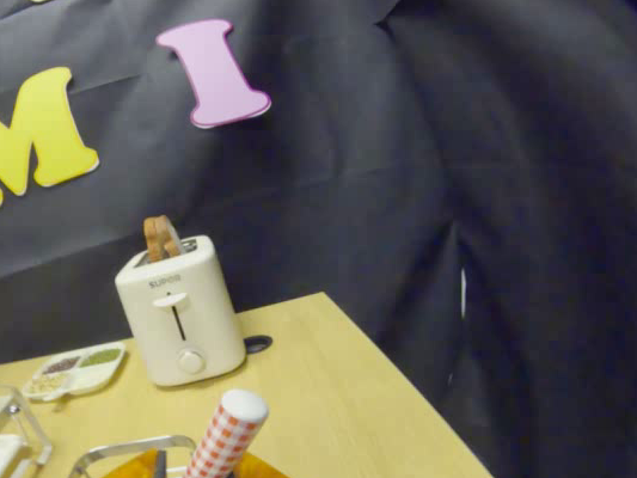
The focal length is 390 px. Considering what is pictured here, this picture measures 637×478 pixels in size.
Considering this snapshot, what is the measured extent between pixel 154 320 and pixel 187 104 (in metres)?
0.495

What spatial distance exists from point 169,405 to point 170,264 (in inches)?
6.79

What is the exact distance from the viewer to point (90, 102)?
61.2cm

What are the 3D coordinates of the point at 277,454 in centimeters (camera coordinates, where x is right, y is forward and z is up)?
(-2.0, 24.9, -18.5)

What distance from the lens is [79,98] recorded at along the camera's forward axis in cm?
60.5

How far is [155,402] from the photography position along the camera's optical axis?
34.8cm

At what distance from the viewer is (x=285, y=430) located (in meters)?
0.281

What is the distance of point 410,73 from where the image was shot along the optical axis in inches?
28.49

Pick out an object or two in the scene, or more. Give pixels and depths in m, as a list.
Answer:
- spoon (214, 457): 0.084 m
- wooden table (377, 460): 0.230 m
- white toaster (181, 311): 0.374 m
- divided snack tray (75, 371): 0.440 m

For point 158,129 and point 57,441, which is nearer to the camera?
point 57,441

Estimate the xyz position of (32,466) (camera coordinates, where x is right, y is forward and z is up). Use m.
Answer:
(-0.252, 0.221, -0.241)

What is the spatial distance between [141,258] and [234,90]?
0.431 m

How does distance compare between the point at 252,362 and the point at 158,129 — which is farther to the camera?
the point at 158,129

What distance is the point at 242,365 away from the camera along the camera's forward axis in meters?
0.421

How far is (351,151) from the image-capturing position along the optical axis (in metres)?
0.728

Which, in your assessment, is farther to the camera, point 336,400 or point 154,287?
point 154,287

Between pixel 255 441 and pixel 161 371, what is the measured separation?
167 mm

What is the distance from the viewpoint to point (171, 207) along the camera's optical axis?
66.0 cm
